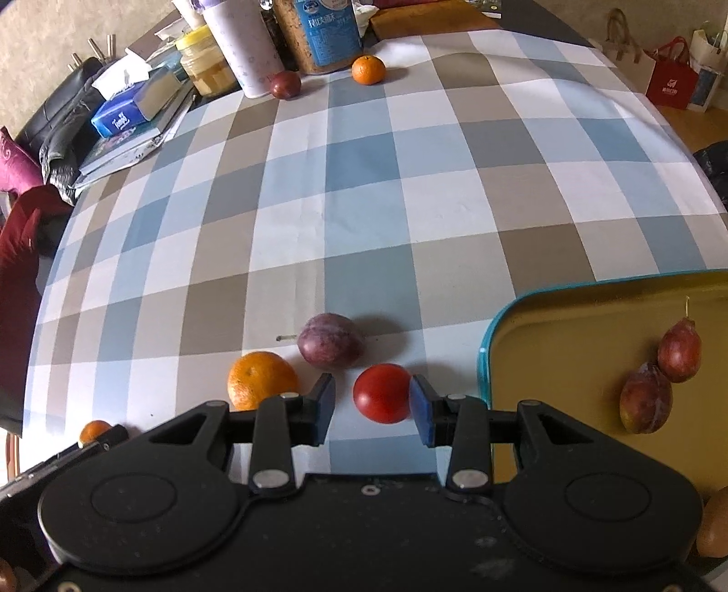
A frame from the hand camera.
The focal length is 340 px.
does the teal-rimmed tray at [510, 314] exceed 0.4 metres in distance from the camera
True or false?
false
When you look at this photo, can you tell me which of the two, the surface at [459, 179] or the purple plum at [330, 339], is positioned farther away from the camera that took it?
Farther: the surface at [459, 179]
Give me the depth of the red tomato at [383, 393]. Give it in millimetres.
It's 174 millimetres away.
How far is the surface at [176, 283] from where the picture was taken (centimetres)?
That's 27.3 centimetres.
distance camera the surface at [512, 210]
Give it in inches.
The surface at [512, 210] sits about 9.3 inches away.
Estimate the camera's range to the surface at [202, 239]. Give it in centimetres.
Close to 28.7 centimetres.
